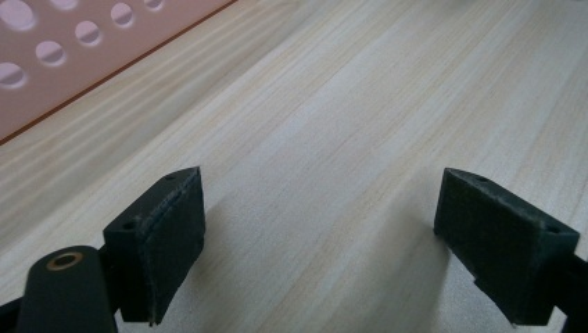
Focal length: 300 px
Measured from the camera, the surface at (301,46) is 5.8 inches away.
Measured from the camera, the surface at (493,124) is 4.9 inches away.
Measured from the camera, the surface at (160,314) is 2.6 inches away.
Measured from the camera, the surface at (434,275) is 3.8 inches away.
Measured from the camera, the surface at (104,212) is 4.2 inches away.
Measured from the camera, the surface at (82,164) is 4.5 inches away.
